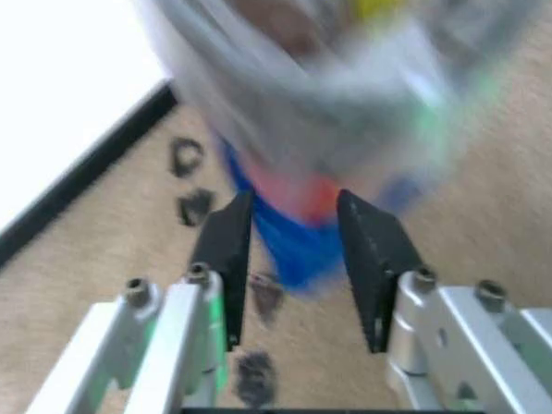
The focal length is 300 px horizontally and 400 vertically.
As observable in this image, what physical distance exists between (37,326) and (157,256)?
0.226m

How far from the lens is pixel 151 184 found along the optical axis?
1.703ft

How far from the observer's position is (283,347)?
1.311 feet

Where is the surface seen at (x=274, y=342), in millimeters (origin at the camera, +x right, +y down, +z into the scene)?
(-2, 138, 404)

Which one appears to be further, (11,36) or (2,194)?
(2,194)

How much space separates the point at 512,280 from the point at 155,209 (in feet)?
1.686

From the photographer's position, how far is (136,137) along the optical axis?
542 millimetres

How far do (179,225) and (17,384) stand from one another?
1.039 feet

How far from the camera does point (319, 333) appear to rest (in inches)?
15.54

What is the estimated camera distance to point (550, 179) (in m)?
0.392

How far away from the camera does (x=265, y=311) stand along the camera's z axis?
1.373 ft

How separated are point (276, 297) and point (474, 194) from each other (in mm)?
291

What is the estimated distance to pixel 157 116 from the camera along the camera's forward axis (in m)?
0.542

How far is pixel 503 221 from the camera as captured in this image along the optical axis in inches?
15.26

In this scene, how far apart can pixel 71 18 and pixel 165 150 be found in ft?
0.630

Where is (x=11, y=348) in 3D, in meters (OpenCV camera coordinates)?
(-0.437, 0.176, 0.487)

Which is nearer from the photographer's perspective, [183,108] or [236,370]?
[236,370]

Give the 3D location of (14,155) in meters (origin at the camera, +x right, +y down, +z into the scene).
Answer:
(-0.397, -0.058, 0.449)

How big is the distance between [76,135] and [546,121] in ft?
2.307

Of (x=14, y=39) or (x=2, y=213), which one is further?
(x=2, y=213)

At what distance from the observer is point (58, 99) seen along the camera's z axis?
441mm
